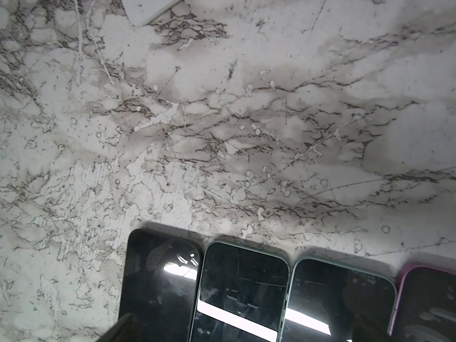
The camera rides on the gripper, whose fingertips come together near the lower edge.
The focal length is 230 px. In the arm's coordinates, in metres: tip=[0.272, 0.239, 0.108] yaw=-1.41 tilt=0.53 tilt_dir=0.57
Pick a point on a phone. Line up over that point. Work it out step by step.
Phone: at (243, 285)
Spot straight below the gripper: (266, 268)
Offset right in the picture ≈ -0.019 m
Offset up in the picture ≈ -0.013 m
Picture right, in the arm's axes = (cos(yaw), sin(yaw)) = (cos(-1.41), sin(-1.41)) = (0.160, -0.987)
Picture up, in the arm's axes = (-sin(yaw), cos(yaw)) = (0.987, 0.160)
Move = offset right * picture right + offset up * picture up = -0.019 * (0.160, -0.987) + (-0.013) * (0.987, 0.160) = (-0.016, 0.017) m
Target = tip + move = (0.272, 0.239) + (-0.016, 0.017) = (0.256, 0.256) m
Length of the move = sqrt((-0.016)^2 + 0.017^2) = 0.023 m
Lined up already (within 0.02 m)? 0.023 >= 0.02, so no
